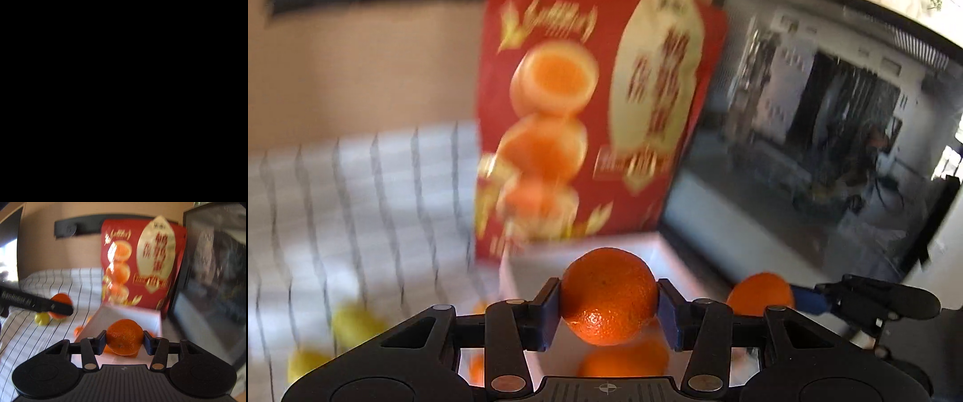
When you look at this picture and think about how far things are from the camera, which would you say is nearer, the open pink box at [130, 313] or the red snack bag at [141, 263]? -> the red snack bag
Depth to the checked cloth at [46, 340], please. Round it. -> 0.30 metres
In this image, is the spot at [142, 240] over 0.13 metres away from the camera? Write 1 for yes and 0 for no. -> 1
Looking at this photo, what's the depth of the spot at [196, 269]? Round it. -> 0.34 metres
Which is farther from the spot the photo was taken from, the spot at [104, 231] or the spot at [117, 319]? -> the spot at [117, 319]
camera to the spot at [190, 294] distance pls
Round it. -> 0.36 metres
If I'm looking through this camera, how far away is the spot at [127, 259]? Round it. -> 0.33 metres
